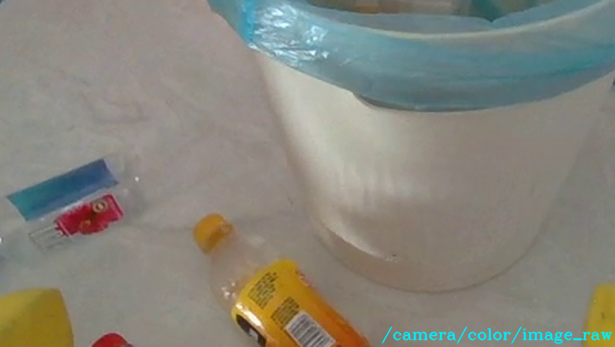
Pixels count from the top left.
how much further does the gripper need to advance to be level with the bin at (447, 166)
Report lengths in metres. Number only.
0.209

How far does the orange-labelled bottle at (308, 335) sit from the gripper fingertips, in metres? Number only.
0.343

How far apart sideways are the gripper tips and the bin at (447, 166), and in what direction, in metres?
right 0.069

